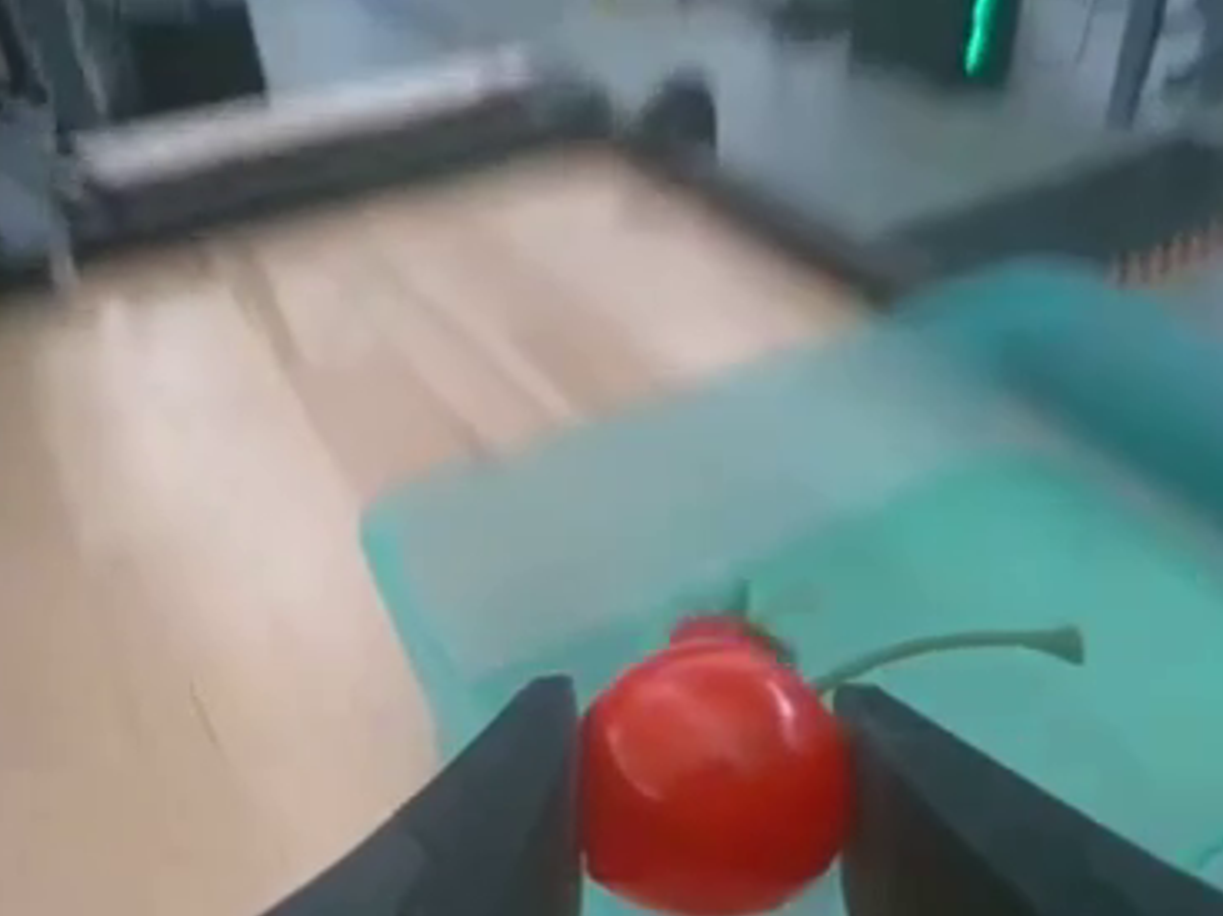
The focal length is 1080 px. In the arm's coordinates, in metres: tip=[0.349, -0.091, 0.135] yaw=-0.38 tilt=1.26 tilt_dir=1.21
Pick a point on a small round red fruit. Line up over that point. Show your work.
Small round red fruit: at (718, 774)
Where the gripper would land: (719, 751)
Error right in the image ≈ -0.001 m
Error up in the image ≈ -0.012 m
Image right, in the arm's axes = (cos(yaw), sin(yaw)) = (cos(-0.38), sin(-0.38)) = (0.929, -0.371)
Image up, in the arm's axes = (-sin(yaw), cos(yaw)) = (0.371, 0.929)
Move = error right × image right + error up × image up = -0.001 × (0.929, -0.371) + (-0.012) × (0.371, 0.929) = (-0.005, -0.011) m
New position = tip + move = (0.349, -0.091) + (-0.005, -0.011) = (0.344, -0.102) m
Distance to move = √((-0.005)² + (-0.011)²) = 0.012 m
Lined up before the move (within 0.02 m)? 0.012 < 0.02, so yes
